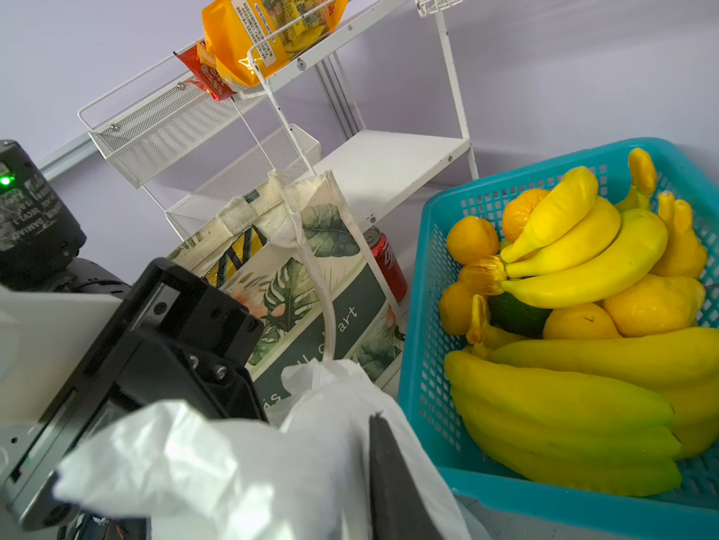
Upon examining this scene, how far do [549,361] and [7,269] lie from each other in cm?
33.8

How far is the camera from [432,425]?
270 millimetres

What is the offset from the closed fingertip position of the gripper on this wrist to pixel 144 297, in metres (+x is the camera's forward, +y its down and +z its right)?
(0.039, -0.036, -0.093)

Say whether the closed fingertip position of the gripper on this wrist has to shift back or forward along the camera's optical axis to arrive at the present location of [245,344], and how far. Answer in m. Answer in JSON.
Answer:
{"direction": "forward", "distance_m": 0.080}

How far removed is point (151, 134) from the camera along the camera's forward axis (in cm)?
46.6

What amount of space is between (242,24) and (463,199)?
0.324 metres

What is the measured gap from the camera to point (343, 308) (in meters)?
0.333

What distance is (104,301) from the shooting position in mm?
122

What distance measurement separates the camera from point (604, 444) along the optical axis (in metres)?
0.211

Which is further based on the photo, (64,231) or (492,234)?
(492,234)

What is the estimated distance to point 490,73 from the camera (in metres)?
0.456

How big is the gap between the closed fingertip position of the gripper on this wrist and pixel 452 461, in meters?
0.233

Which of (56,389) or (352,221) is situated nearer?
(56,389)

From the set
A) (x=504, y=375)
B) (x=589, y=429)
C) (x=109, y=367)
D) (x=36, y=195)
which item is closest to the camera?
(x=109, y=367)

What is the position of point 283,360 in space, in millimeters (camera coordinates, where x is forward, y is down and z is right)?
(309, 86, -78)

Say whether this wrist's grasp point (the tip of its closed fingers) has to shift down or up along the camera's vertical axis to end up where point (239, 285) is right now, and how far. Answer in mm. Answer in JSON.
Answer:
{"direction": "up", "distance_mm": 36}

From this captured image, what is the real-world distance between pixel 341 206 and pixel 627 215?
26.3 centimetres

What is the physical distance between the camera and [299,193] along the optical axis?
30.5 centimetres

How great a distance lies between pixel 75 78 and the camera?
1.650 feet

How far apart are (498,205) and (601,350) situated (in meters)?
0.237

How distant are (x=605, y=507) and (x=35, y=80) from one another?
0.854 meters

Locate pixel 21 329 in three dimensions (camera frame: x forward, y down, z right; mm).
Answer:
(91, 18, -106)

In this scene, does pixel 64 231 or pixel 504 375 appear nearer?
pixel 64 231

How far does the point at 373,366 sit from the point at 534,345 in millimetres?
190

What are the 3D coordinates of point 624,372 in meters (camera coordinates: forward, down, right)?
(0.220, 0.066, 0.184)

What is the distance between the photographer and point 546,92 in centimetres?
41.7

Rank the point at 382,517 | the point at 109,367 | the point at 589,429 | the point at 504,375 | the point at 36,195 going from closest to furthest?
the point at 382,517, the point at 109,367, the point at 36,195, the point at 589,429, the point at 504,375
